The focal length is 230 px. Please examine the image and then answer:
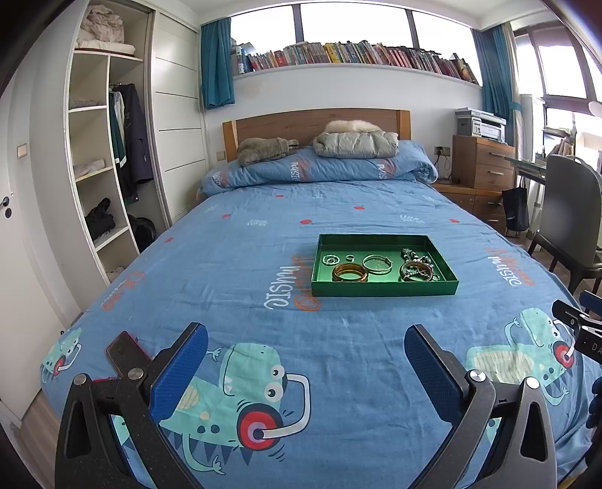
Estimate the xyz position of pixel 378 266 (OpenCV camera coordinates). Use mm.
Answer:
(167, 24, 519)

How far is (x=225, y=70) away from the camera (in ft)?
4.585

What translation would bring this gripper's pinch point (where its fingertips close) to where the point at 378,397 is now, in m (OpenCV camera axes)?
(0.096, 0.154, 0.127)

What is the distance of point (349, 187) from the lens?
1.234 m

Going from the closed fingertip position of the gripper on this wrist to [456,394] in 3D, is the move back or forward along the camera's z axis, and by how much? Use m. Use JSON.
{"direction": "back", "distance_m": 0.073}

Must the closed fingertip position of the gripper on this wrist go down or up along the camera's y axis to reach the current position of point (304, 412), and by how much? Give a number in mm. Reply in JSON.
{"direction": "down", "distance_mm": 169}

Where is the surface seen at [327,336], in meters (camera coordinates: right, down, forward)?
(0.034, 0.130, 0.361)

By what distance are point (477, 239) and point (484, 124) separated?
1.510 metres

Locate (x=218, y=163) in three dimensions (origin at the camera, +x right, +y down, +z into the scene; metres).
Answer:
(-0.807, -0.852, 1.900)

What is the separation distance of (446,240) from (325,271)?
1.345 ft

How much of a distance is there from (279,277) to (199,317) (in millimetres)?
194

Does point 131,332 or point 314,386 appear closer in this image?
point 314,386

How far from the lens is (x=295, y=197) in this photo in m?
1.130

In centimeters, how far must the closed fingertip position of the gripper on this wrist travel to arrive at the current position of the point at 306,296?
32.0

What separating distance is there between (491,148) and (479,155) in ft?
0.510

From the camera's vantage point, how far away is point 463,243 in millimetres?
588

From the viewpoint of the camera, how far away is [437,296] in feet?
1.328

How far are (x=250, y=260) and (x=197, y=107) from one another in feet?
5.989

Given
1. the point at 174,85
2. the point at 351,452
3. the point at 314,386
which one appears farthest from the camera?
the point at 174,85

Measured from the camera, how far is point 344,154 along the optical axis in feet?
4.317

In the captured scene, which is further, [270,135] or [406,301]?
[270,135]

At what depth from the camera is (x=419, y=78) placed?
1.382 meters

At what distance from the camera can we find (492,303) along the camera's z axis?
358mm

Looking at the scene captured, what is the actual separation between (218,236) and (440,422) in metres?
0.786

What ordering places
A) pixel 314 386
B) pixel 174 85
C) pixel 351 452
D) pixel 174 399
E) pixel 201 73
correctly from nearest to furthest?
pixel 174 399, pixel 351 452, pixel 314 386, pixel 174 85, pixel 201 73

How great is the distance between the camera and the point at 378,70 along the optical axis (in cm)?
140.5
